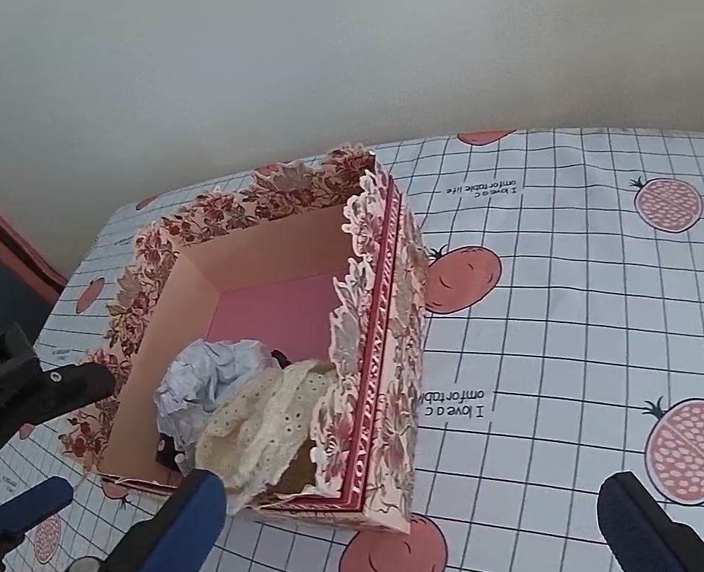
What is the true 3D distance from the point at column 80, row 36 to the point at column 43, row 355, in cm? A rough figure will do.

~52 cm

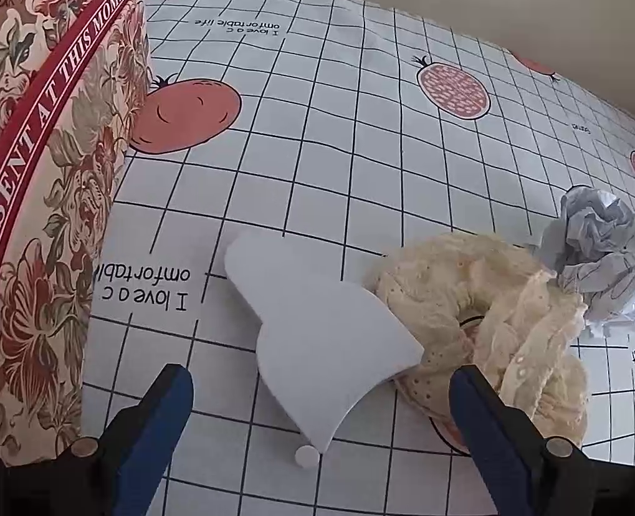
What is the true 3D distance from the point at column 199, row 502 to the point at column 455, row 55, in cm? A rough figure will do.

~36 cm

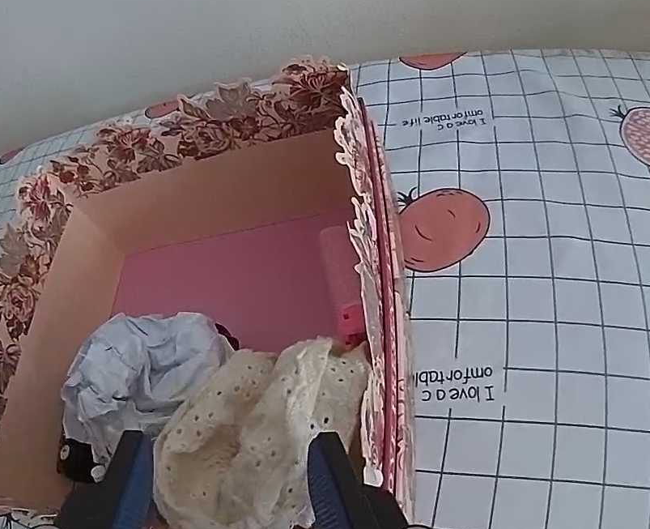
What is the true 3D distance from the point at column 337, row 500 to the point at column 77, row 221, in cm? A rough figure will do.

~32 cm

